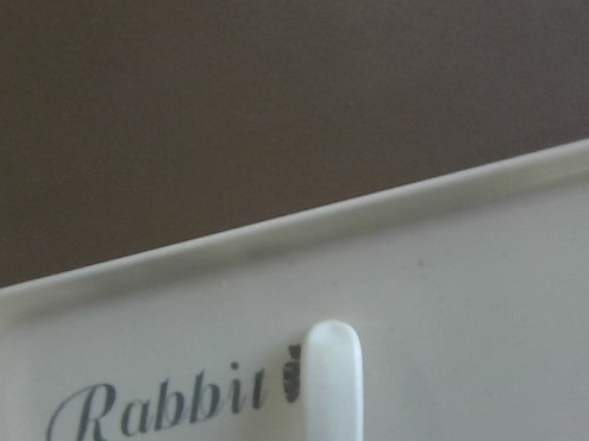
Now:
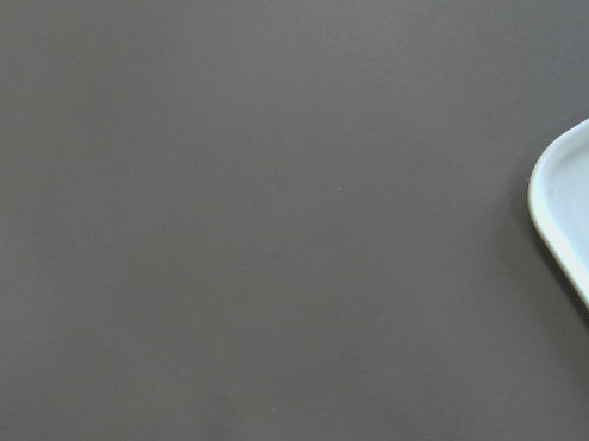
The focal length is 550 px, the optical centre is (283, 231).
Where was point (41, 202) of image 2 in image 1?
out of view
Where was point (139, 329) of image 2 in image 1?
out of view
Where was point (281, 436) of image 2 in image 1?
out of view
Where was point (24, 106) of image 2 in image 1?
out of view
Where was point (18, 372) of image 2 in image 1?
out of view
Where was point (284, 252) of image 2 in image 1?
out of view
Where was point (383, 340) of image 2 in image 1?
out of view
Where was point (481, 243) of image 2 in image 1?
out of view
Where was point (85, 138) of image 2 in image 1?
out of view
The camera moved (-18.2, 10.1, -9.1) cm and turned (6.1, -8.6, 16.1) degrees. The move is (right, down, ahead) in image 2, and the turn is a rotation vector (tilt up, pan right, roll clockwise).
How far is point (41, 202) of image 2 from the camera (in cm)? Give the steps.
In image 1: out of view, so can't triangulate
Depth ≈ 36.7 cm
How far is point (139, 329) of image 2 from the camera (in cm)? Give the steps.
In image 1: out of view, so can't triangulate
Depth ≈ 33.6 cm
